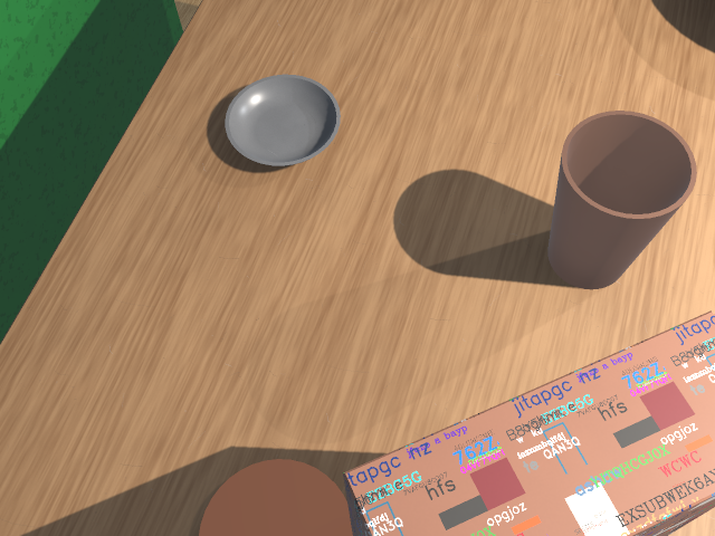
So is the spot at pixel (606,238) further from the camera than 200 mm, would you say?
Yes.
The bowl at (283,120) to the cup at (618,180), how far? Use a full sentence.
The cup at (618,180) lies at a distance from the bowl at (283,120) of about 256 mm.
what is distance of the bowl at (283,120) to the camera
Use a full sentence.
The distance between the camera and the bowl at (283,120) comes out to 633 mm.
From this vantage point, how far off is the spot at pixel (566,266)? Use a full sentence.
The estimated depth of the spot at pixel (566,266) from the camera is 544 mm.
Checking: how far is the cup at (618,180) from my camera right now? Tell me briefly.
The cup at (618,180) sits 538 mm from the camera.
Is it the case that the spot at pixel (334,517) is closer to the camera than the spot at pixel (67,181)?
Yes.
